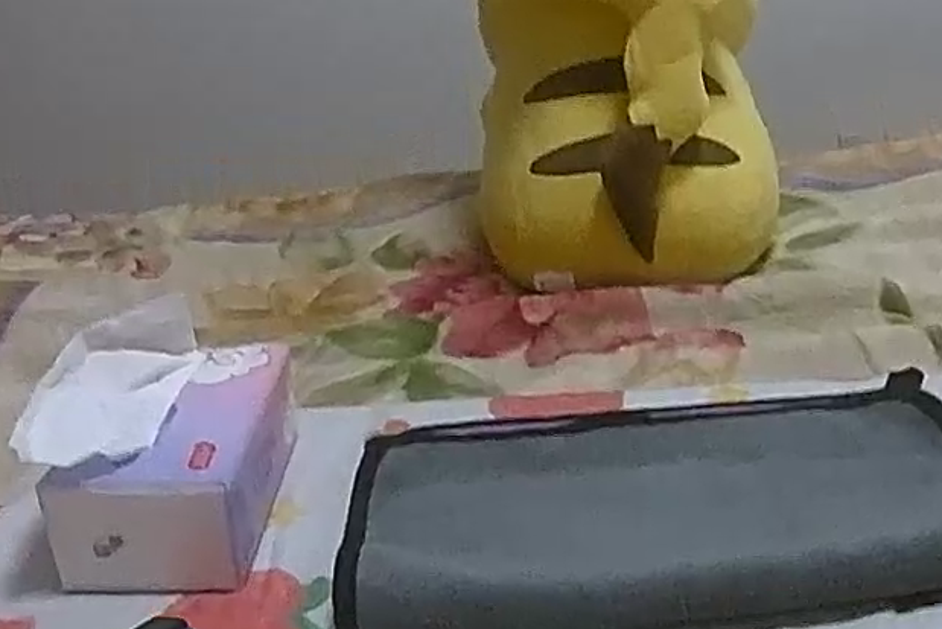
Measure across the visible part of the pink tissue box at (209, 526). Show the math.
Real size ≈ 7.2 cm
Endpoints: (156, 438), (242, 580)
Size in the image = sqrt((242 - 156)^2 + (580 - 438)^2) = 166 px
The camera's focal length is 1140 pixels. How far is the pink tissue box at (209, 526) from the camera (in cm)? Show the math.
Distance = focal length * real size / size in the image = 1140 * 7.2 / 166 = 49.4 cm
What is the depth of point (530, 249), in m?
0.84
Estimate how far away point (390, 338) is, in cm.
77.8
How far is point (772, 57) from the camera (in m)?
1.82
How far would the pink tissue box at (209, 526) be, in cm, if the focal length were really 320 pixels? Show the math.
Distance = focal length * real size / size in the image = 320 * 7.2 / 166 = 13.9 cm
